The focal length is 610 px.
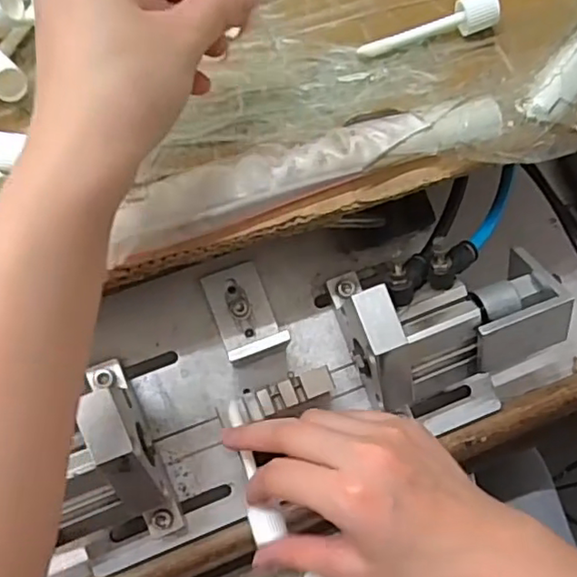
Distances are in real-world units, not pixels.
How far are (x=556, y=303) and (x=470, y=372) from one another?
0.065 m

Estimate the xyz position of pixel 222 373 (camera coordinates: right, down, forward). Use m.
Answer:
(-0.042, 0.055, 0.390)

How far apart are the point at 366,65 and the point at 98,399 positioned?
0.239m

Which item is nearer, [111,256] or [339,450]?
[339,450]

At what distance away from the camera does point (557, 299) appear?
0.347 meters

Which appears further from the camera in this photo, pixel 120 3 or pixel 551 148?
pixel 551 148

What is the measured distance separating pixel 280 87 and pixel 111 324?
0.569 ft

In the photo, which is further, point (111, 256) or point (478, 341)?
point (478, 341)

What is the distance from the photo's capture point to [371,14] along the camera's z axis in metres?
0.390

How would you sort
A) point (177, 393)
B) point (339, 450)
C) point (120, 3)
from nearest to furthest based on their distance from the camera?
1. point (120, 3)
2. point (339, 450)
3. point (177, 393)

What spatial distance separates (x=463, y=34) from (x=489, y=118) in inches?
2.82

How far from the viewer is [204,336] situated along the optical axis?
39.4 cm

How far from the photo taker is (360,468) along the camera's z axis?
0.852 feet

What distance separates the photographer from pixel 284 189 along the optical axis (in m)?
0.320

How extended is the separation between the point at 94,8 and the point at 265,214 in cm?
11.7

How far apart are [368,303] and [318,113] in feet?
0.366

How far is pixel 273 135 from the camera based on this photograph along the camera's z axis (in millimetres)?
351

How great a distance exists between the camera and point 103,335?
387 millimetres

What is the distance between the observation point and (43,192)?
218 millimetres

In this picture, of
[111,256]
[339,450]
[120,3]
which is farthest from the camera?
[111,256]

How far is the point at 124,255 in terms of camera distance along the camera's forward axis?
1.006 feet

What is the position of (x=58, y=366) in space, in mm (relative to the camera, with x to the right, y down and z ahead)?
(-85, 30, 235)

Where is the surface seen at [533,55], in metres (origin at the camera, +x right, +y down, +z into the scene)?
(0.141, -0.132, 0.360)
